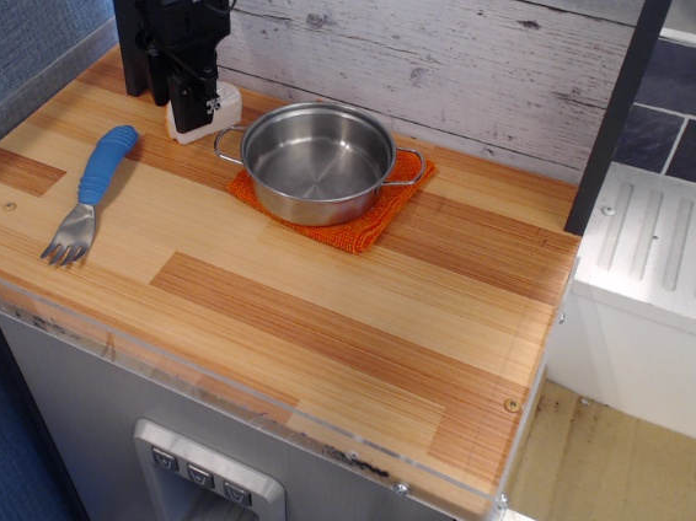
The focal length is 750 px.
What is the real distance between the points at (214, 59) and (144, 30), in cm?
7.2
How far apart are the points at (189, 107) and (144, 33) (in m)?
0.059
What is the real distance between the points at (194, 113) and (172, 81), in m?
0.036
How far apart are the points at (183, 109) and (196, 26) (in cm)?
5.5
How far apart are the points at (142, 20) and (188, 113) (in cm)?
7.7
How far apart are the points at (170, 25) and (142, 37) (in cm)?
5.1
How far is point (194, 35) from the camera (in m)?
0.480
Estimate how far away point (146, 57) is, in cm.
51.2
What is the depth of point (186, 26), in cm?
47.1
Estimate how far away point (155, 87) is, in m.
0.534
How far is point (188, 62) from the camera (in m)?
0.469
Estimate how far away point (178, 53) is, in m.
0.474
